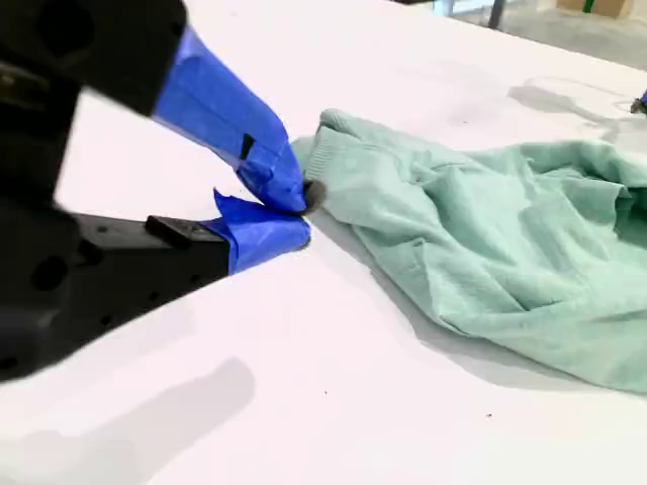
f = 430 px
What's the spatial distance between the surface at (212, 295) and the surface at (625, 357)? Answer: They're about 15.7 cm apart.
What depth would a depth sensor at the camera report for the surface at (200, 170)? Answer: Its depth is about 25.8 cm.
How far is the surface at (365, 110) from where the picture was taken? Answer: Its depth is about 35.8 cm.
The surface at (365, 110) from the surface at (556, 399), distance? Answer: Approximately 27.6 cm.
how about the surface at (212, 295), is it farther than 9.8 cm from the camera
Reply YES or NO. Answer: YES
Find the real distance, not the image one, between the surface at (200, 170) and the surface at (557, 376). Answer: They're about 21.3 cm apart.
